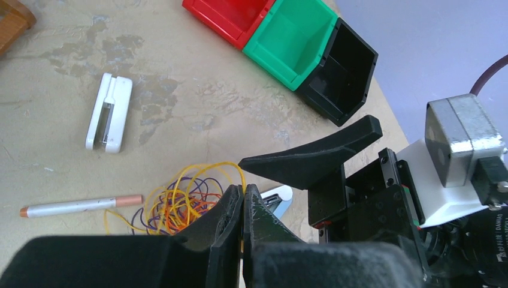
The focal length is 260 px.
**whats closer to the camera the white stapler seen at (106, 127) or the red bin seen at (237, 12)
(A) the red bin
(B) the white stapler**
B

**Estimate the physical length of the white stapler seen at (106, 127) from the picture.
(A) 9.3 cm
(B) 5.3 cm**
A

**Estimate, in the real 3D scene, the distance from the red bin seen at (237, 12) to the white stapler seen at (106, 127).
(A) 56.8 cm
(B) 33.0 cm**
B

